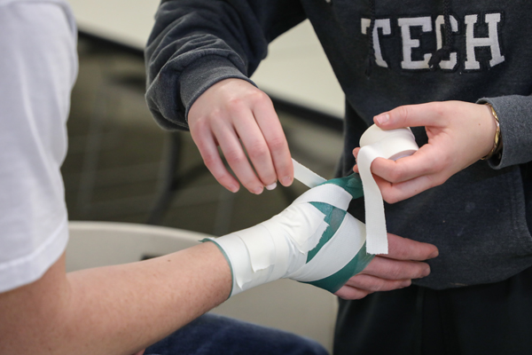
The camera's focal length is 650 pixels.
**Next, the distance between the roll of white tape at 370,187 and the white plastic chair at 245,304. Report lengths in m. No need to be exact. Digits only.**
0.35

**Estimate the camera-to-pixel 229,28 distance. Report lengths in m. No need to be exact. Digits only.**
0.87

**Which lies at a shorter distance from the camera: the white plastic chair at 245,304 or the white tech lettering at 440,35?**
white tech lettering

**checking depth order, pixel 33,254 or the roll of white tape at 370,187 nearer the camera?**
pixel 33,254

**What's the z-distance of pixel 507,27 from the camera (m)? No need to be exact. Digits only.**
0.73

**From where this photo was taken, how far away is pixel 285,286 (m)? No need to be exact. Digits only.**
0.93

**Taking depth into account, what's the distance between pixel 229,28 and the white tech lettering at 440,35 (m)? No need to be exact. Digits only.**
0.28

